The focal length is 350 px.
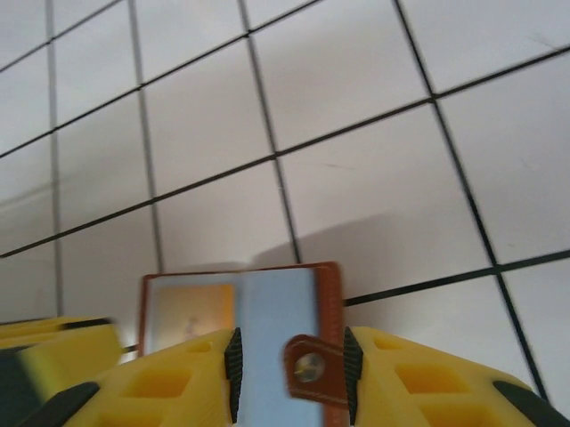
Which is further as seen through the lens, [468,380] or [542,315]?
[542,315]

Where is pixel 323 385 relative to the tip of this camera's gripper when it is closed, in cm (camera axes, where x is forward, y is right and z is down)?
(5.7, 1.5, 3.8)

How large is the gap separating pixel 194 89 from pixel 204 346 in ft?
0.75

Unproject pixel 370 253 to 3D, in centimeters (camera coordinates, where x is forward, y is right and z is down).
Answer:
(19.6, 4.8, 2.1)

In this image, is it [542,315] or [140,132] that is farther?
[140,132]

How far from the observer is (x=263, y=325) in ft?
0.65

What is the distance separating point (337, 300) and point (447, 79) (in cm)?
13.9

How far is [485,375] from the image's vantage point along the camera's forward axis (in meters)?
0.06

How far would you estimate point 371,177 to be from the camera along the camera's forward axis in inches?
8.03

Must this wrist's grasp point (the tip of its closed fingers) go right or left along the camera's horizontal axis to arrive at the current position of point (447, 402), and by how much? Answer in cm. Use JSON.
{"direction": "right", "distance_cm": 2.5}

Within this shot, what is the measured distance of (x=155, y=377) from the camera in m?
0.07

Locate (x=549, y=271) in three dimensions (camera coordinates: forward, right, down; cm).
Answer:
(16.5, 12.6, 2.6)

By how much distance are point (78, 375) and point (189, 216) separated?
0.427 ft

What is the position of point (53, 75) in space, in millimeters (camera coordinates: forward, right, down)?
(328, -218, -134)

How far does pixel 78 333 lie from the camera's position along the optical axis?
139 millimetres

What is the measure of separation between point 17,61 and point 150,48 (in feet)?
0.58

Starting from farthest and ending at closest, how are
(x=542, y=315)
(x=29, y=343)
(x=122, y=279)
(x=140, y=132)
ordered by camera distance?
(x=140, y=132) > (x=122, y=279) > (x=542, y=315) > (x=29, y=343)

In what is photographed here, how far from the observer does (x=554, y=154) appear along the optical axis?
0.17m

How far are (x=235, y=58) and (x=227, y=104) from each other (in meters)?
0.04

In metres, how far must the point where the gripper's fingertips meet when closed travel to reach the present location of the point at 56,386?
0.09

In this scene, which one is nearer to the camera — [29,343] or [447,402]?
[447,402]

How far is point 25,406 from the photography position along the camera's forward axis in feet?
0.38

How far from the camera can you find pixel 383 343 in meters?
0.08

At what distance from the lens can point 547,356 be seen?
0.16 meters

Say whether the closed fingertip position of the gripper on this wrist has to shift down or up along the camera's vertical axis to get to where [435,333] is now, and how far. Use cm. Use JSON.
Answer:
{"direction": "down", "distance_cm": 2.5}

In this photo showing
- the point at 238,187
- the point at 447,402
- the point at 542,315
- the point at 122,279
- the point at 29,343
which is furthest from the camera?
the point at 122,279

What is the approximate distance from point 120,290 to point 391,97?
0.23 m
